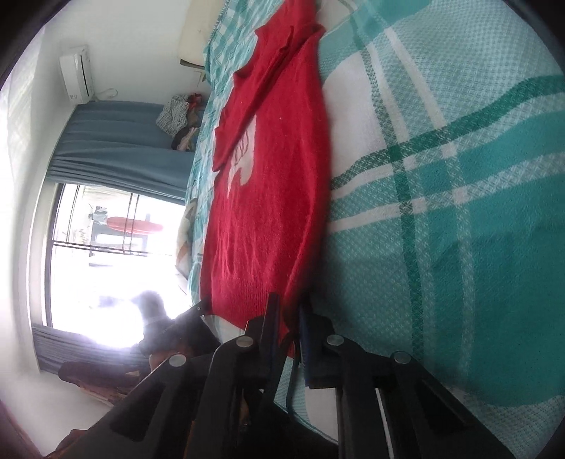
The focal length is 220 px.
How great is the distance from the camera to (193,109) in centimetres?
189.8

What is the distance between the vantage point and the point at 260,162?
19.4 cm

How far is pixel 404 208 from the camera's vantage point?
0.07 m

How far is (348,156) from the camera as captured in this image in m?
0.10

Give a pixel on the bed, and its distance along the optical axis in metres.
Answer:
(459, 177), 0.048 metres

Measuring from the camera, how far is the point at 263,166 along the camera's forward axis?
186mm

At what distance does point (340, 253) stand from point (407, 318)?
43mm

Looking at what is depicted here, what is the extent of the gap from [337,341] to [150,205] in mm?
3005

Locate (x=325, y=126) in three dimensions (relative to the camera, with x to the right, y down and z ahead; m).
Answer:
(0.023, -0.068, 0.112)

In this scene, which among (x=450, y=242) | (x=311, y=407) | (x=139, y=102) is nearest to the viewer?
(x=450, y=242)

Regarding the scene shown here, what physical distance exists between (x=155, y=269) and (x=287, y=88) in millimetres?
2761

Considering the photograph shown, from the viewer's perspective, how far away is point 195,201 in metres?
0.86

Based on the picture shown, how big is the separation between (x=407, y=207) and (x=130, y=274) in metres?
2.88

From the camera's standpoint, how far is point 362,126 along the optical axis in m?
0.09

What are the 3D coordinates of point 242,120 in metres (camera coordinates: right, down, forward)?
(-0.061, -0.178, 0.274)

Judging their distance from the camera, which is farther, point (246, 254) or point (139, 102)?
point (139, 102)

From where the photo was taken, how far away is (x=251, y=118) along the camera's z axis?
0.26 metres

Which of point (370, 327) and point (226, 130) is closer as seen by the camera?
point (370, 327)
